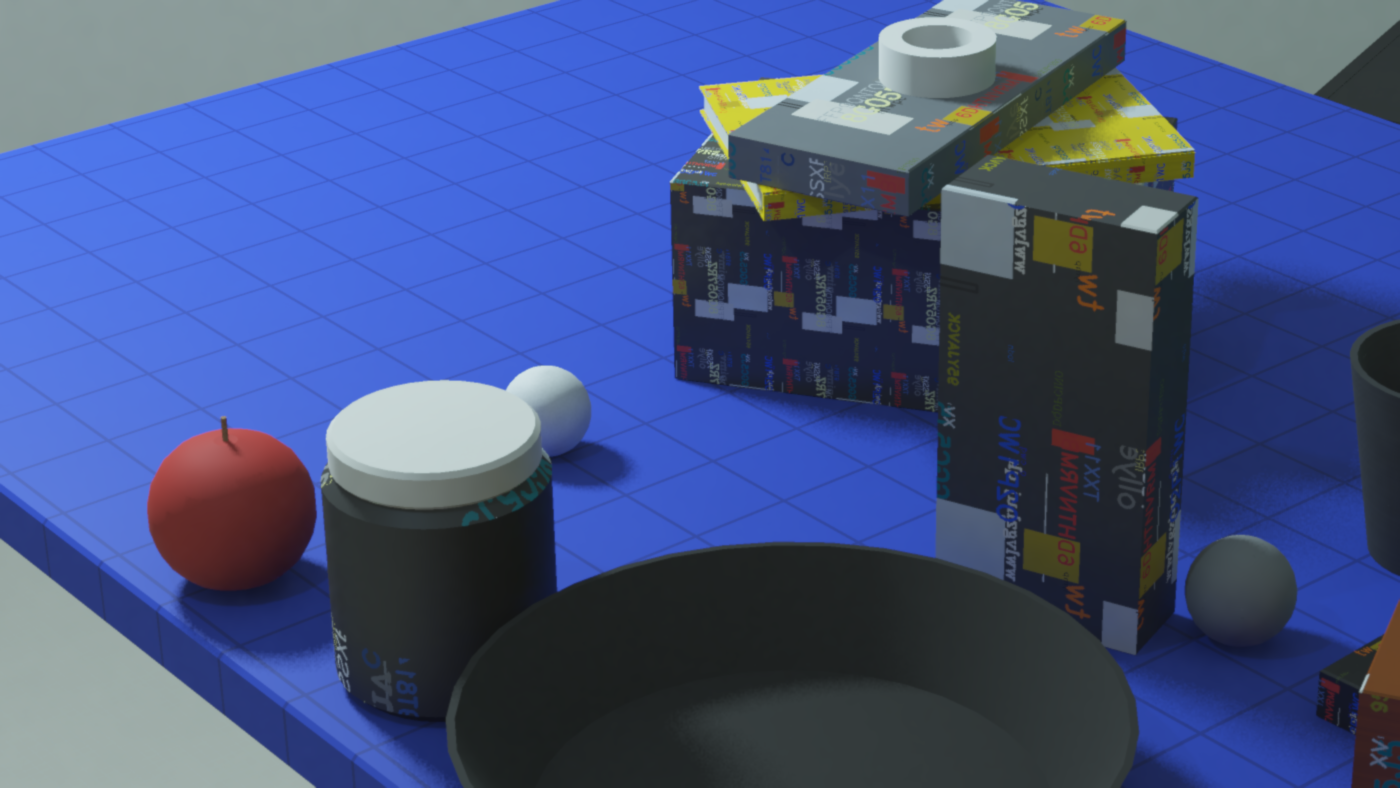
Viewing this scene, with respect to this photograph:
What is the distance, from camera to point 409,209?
1.601 m

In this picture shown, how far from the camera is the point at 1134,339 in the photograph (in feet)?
3.727

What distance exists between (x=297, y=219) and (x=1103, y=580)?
1.857ft

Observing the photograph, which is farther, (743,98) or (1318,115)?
(1318,115)

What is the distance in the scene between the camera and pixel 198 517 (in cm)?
121.4

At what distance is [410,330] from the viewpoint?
4.819 feet

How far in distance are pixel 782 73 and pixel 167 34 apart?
2213mm

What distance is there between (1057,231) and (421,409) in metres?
0.244

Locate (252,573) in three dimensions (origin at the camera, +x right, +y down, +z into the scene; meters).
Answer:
(-0.177, 0.071, 1.227)

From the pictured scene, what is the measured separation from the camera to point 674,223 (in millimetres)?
1381

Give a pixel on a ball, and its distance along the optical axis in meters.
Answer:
(1240, 591), 1.172 meters

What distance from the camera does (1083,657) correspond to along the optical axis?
1.117 m

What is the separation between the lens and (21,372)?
1.436 metres

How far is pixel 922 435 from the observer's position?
53.62 inches

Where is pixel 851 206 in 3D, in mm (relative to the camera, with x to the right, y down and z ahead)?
(65, -81, 1336)

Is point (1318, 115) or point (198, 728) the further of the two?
point (198, 728)

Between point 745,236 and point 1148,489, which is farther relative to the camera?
point 745,236

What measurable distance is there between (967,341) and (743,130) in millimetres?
201

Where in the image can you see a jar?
(432, 536)
